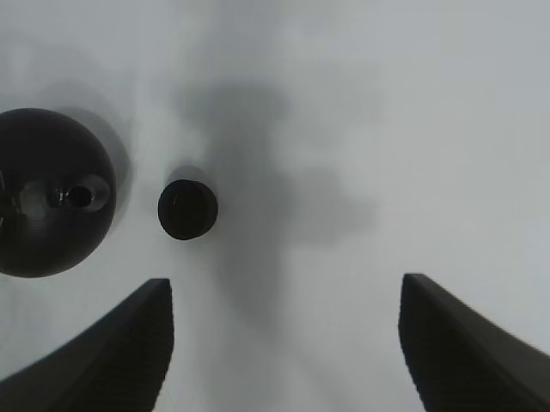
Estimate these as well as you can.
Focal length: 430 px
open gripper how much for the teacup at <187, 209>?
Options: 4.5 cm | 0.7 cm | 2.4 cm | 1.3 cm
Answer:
4.5 cm
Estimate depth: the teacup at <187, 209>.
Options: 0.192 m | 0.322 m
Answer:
0.322 m
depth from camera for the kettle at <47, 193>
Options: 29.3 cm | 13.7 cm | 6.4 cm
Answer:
29.3 cm
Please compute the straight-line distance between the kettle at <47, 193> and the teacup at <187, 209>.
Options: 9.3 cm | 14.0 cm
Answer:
9.3 cm
